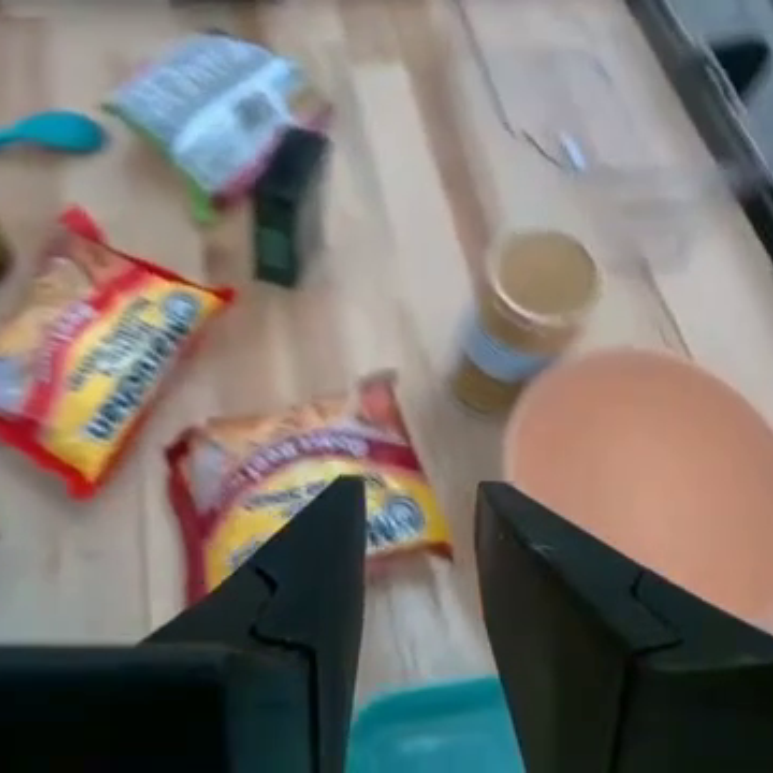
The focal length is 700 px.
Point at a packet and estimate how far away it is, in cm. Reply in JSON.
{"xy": [252, 462], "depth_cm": 34.1}
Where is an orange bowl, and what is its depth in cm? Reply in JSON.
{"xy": [643, 449], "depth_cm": 39.5}
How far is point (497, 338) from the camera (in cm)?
34.6
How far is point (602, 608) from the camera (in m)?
0.07
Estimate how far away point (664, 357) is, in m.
0.36
